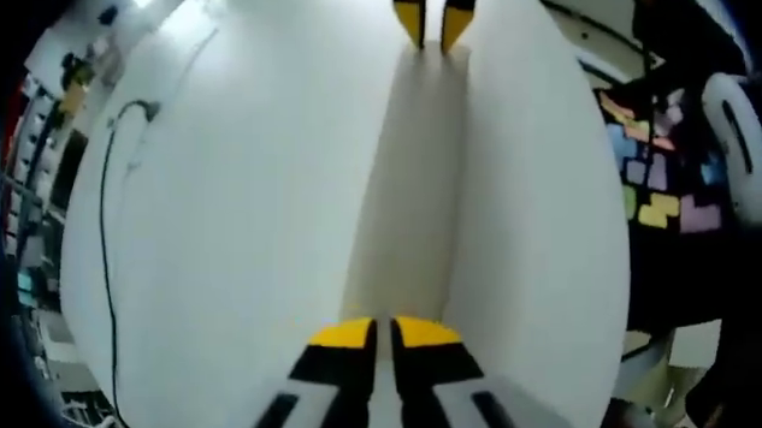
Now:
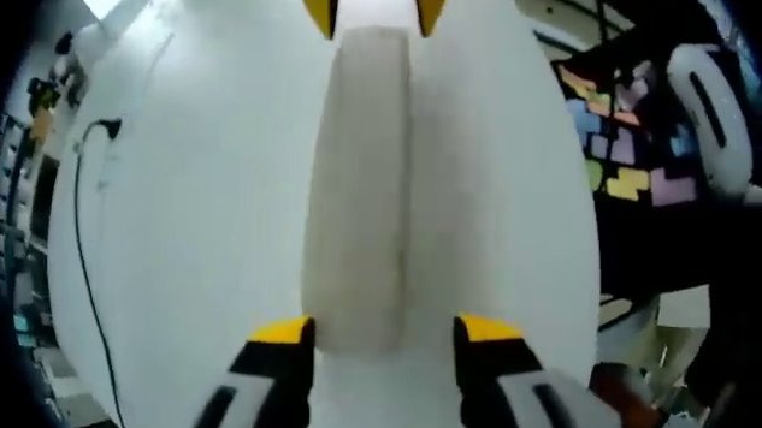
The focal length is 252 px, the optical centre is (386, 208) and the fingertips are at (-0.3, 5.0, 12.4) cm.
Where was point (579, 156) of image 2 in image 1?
[616, 181]
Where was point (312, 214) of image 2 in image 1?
[368, 215]
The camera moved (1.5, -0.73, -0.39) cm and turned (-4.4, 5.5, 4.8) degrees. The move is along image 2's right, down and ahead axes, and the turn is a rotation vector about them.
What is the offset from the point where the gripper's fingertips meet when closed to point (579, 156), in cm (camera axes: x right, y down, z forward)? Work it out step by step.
In image 1: (616, 181)
Lens distortion: too large to triangulate
Depth ≈ 17.1 cm
Right of the camera ≈ 17.2 cm
Down from the camera ≈ -4.5 cm
Offset = (right, down, depth) − fingertips = (17.2, -4.5, 17.1) − (-0.3, 5.0, 12.4) = (17.5, -9.5, 4.7) cm
Between the fingers? no
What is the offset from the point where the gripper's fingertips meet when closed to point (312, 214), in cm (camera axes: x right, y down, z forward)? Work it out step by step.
In image 1: (368, 215)
Lens distortion: too large to triangulate
Depth ≈ 14.4 cm
Right of the camera = (x − centre x) × depth ÷ focal length = (312 − 386) × 14.4 ÷ 252 = -4.2 cm
Down from the camera = (y − centre y) × depth ÷ focal length = (214 − 208) × 14.4 ÷ 252 = 0.3 cm
Offset = (right, down, depth) − fingertips = (-4.2, 0.3, 14.4) − (-0.3, 5.0, 12.4) = (-3.9, -4.7, 2.0) cm
Between the fingers? no
